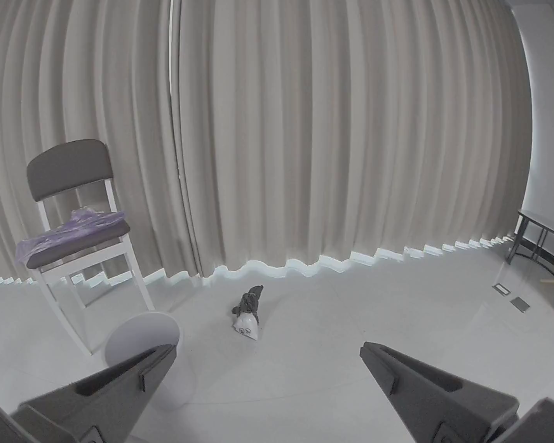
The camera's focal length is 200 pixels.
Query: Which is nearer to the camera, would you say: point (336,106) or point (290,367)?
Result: point (290,367)
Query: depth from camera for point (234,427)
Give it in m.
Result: approx. 0.362 m
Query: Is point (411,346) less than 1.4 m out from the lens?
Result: yes
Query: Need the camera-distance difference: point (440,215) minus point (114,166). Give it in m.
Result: approx. 0.291 m
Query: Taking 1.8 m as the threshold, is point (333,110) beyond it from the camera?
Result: no
